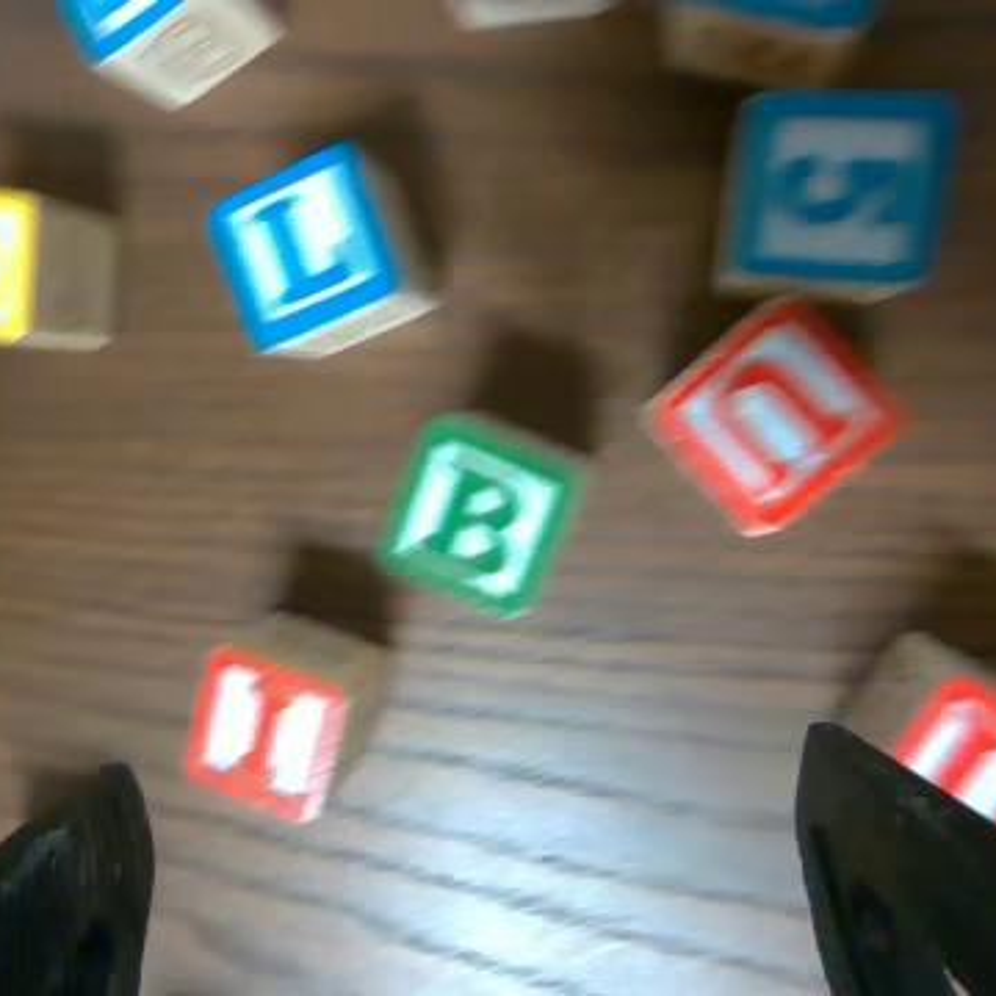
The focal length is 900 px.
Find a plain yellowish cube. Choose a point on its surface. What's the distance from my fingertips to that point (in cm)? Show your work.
Where the fingertips would meet: pixel (443, 823), depth ≈ 9.5 cm
Plain yellowish cube: pixel (6, 250), depth ≈ 18.4 cm
Forward = object depth - fingertip depth = 18.4 - 9.5 = 8.9 cm
Right of the fingertips ≈ -9.0 cm
Down from the fingertips ≈ -8.5 cm
Distance = √(forward² + right² + down²) = √(8.9² + (-9.0)² + (-8.5)²) = 15.2 cm
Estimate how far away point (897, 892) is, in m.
0.08
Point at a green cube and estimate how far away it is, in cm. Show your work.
Pixel: (493, 482)
Edges: (449, 593), (516, 433)
Size in the image = √((516 - 449)² + (593 - 433)²) = 173 px
Actual size ≈ 3.2 cm
Distance from the camera = focal length × actual size / size in the image = 900 × 3.2 / 173 = 16.6 cm
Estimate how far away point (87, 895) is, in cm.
8.1
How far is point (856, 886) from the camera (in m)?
0.08
